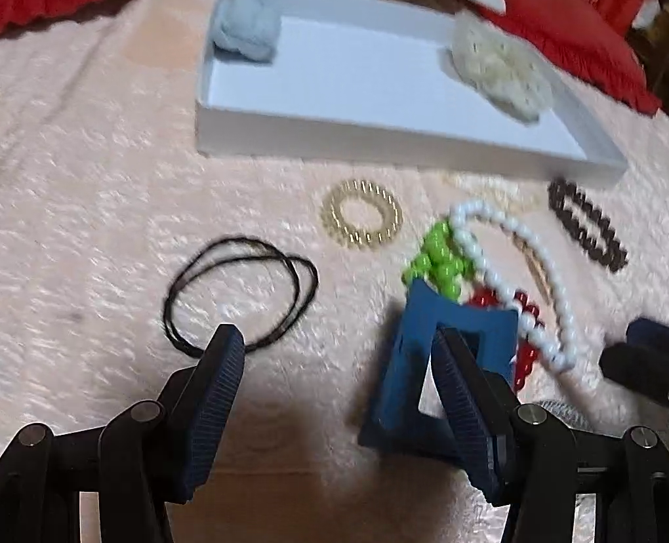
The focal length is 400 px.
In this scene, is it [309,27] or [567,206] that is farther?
[309,27]

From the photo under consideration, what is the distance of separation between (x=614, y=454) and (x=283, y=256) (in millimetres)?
146

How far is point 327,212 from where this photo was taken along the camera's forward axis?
199 millimetres

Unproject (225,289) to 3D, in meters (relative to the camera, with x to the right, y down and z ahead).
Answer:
(-0.045, 0.008, 0.164)

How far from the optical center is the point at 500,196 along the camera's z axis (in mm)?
243

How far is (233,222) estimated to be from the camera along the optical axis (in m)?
0.183

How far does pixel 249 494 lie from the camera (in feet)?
0.403

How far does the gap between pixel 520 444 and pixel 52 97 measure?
0.979 ft

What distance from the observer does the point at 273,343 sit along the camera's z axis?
156 mm

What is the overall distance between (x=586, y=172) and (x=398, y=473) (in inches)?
10.13

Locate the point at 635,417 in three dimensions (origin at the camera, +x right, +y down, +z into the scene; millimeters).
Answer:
(170, 87, 172)

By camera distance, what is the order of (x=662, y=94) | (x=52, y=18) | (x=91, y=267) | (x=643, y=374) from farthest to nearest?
(x=662, y=94), (x=52, y=18), (x=91, y=267), (x=643, y=374)

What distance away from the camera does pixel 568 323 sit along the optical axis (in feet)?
0.644

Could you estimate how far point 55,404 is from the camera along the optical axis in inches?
4.67

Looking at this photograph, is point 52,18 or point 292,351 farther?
point 52,18

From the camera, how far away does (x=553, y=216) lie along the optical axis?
24.8 centimetres

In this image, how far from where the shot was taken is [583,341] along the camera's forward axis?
19.3 cm

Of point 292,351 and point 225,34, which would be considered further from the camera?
point 225,34

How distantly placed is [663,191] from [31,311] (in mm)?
539

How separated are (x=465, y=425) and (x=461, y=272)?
11.6cm

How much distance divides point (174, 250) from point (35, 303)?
68 mm

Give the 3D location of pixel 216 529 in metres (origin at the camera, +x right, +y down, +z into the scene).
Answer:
(-0.039, 0.088, 0.113)

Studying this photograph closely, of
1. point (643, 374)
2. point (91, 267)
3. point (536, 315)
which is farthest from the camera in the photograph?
point (536, 315)
